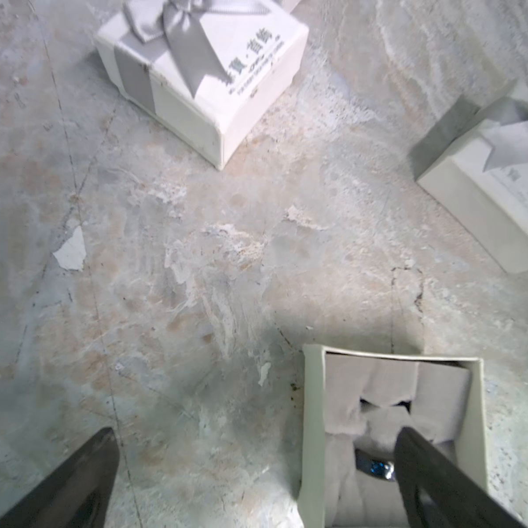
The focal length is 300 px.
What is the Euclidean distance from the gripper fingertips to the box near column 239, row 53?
approximately 15.1 cm
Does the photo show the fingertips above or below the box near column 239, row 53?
below
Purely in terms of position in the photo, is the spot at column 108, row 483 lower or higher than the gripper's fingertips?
lower
